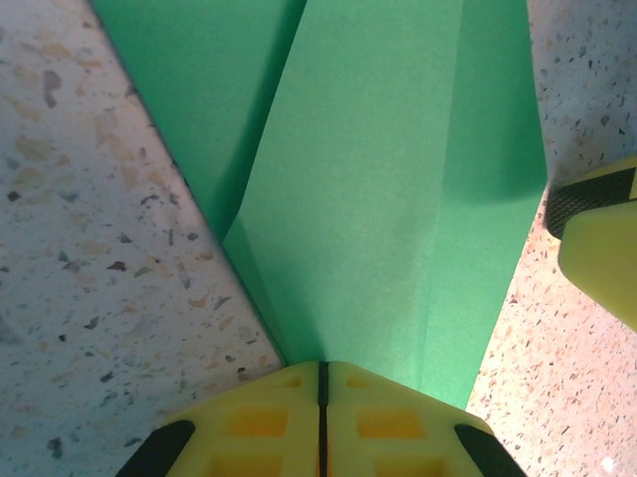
Question: How far away does the creased paper at (388, 199) sit from the point where this was shot?
Answer: 89mm

Question: Distance from point (259, 197) to point (175, 340)?
Answer: 32mm

